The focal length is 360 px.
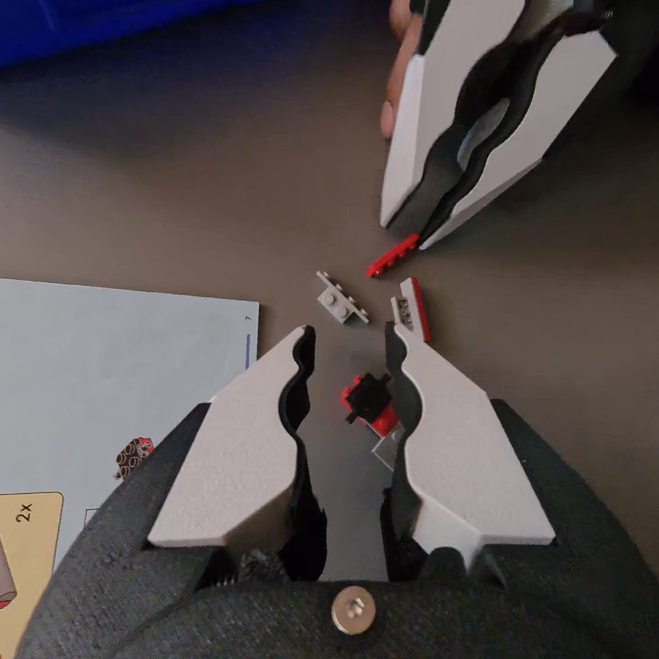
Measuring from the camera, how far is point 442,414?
0.282 ft

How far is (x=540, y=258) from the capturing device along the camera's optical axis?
0.210 meters

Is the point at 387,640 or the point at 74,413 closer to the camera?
the point at 387,640

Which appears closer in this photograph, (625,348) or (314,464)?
(314,464)

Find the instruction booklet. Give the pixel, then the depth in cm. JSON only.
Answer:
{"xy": [86, 379], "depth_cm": 14.1}

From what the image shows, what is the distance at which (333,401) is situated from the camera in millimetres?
159

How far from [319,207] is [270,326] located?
0.220 ft

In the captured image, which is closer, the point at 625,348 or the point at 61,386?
the point at 61,386

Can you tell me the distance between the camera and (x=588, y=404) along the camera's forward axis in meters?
0.188

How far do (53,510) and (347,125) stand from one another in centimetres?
21.6

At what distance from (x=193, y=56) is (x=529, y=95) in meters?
0.157

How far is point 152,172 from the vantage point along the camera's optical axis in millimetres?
173

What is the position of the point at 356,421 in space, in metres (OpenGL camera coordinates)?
(0.013, -0.043, -0.158)

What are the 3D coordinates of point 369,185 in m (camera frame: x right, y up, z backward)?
(0.023, 0.073, -0.197)

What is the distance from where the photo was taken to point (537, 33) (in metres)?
0.155

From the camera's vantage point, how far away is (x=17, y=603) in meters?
0.115

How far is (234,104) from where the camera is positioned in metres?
0.193

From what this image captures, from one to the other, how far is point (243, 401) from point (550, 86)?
170 millimetres
